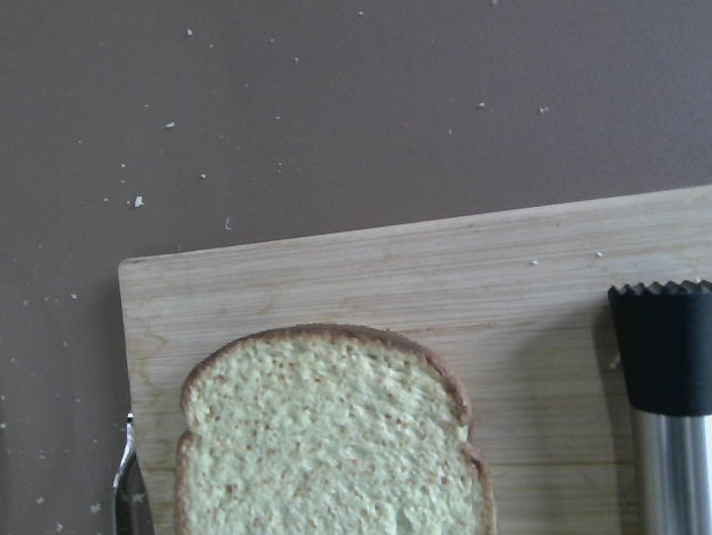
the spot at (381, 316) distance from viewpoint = 0.192 m
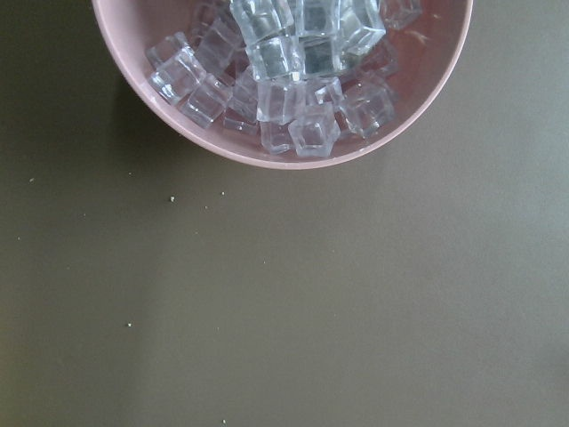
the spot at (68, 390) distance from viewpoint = 0.308 m
